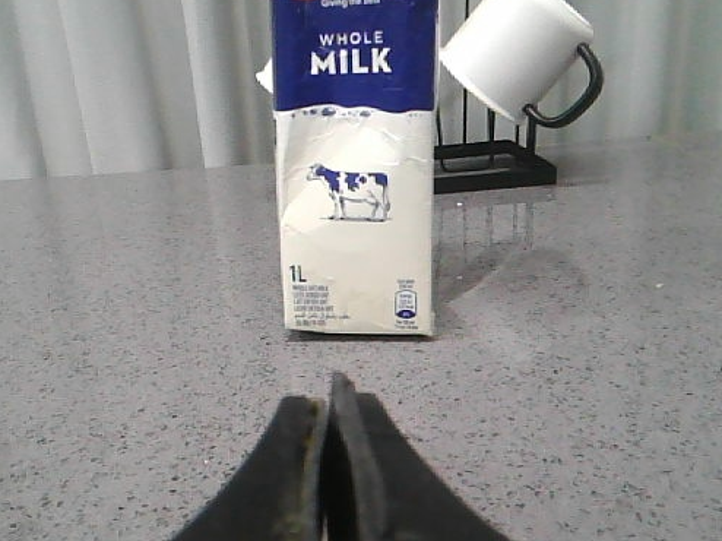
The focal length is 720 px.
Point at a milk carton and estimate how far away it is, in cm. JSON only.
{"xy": [355, 29], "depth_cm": 30.7}
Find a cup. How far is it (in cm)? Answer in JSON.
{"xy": [523, 34], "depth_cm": 53.2}
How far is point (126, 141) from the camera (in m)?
0.76
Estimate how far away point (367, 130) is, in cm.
31.9
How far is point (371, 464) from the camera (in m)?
0.09
